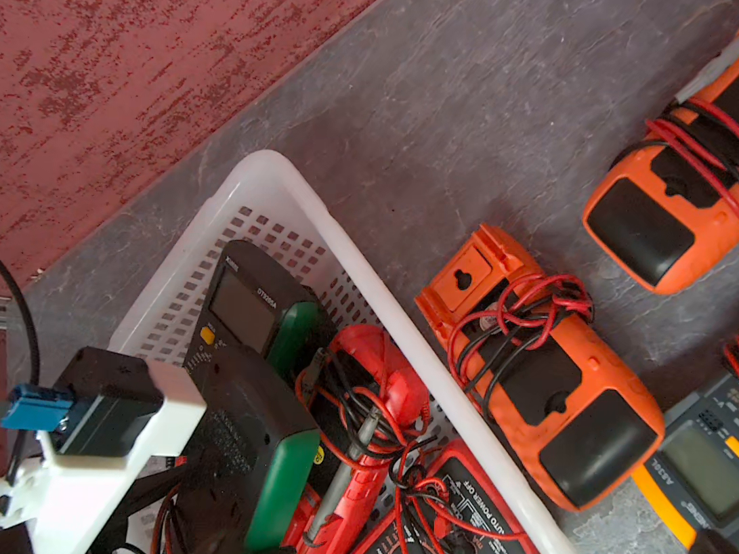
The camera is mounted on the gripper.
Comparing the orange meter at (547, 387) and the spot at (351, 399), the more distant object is the spot at (351, 399).
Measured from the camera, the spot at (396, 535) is 29.1 centimeters away.
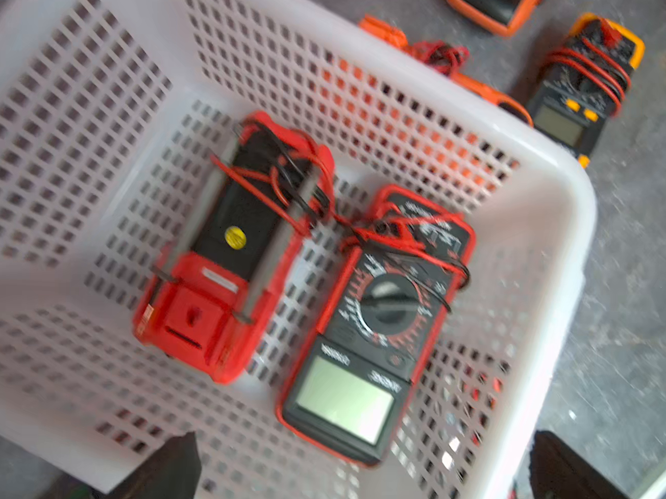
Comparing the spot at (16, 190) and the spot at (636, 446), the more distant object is the spot at (636, 446).
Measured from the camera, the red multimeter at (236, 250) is 24.0 centimeters away.
